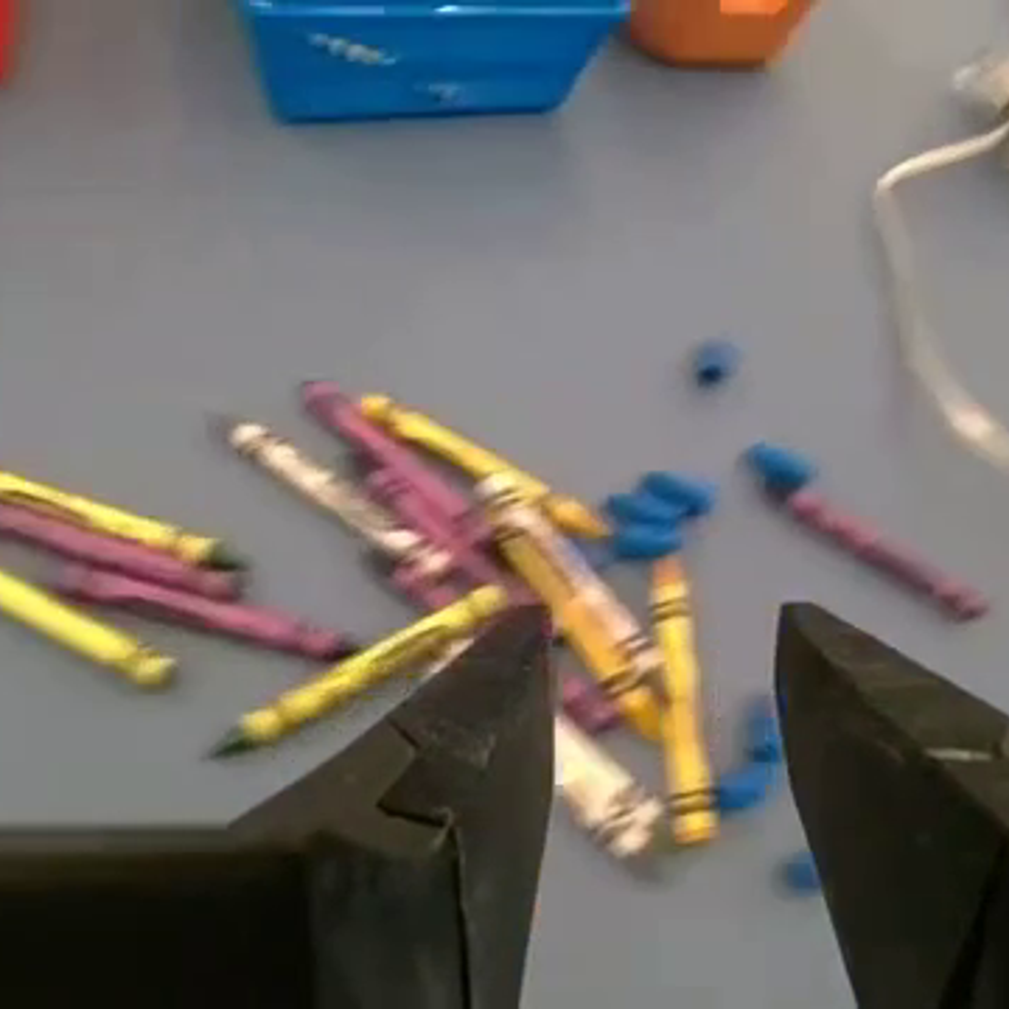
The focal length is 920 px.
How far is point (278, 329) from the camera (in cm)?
31.7
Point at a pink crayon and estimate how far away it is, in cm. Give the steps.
Location: (270, 629)
Edge pixels: (63, 576), (353, 650)
Size in the image = sqrt((353 - 63)^2 + (650 - 576)^2) = 299 px
True size: about 8.3 cm
Distance from the camera = focal length * true size / size in the image = 920 * 8.3 / 299 = 25.5 cm
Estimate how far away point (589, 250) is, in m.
0.37
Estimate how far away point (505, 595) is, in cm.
28.2
